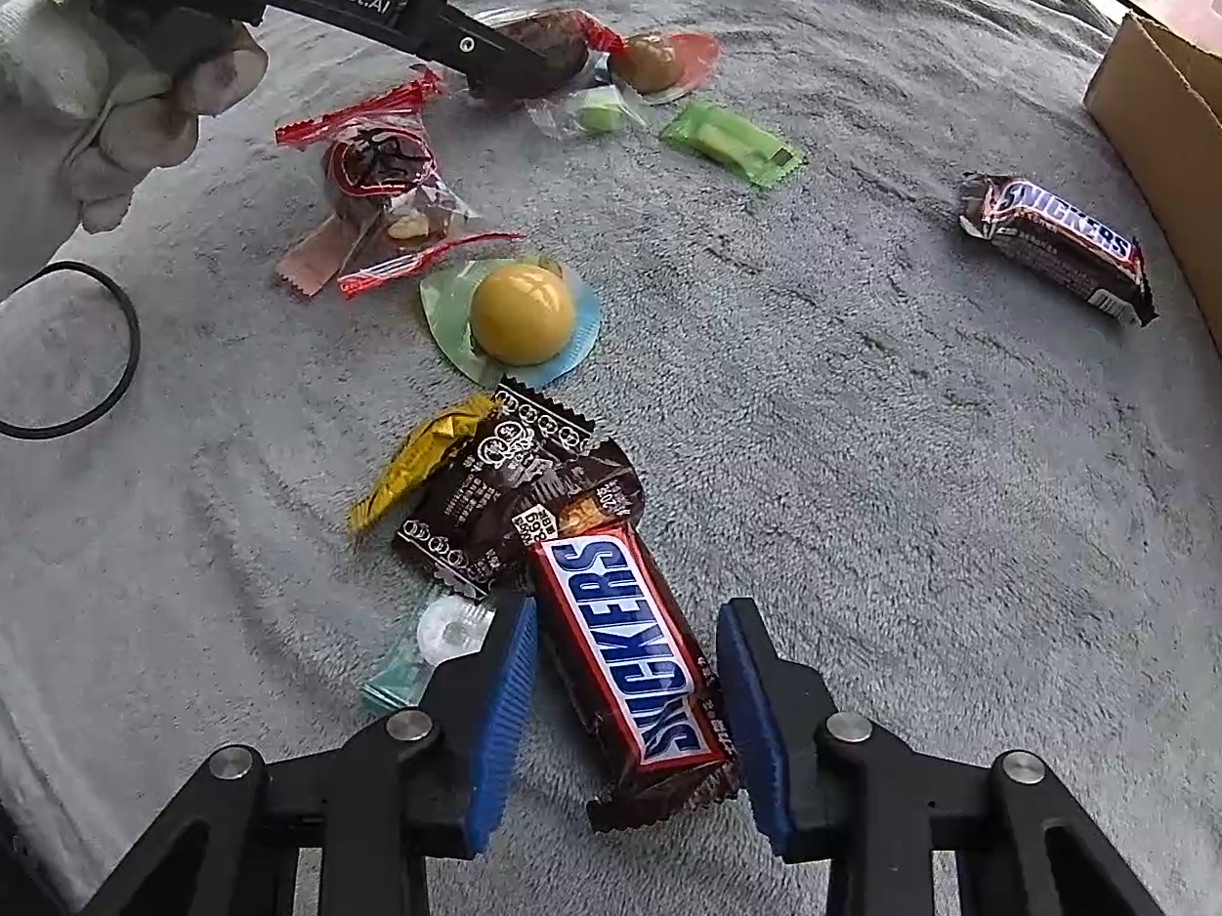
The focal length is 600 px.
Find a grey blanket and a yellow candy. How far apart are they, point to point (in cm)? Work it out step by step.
Grey blanket: at (984, 501), depth ~ 13.4 cm
Yellow candy: at (522, 308), depth ~ 14.3 cm
Difference across the image ~ 12.6 cm
Depth difference = 14.3 - 13.4 = 0.9 cm
Distance = sqrt(difference across the image**2 + depth difference**2) = sqrt(12.6**2 + 0.9**2) = 12.6 cm
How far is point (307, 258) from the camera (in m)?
0.17
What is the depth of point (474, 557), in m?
0.13
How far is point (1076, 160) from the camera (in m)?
0.18
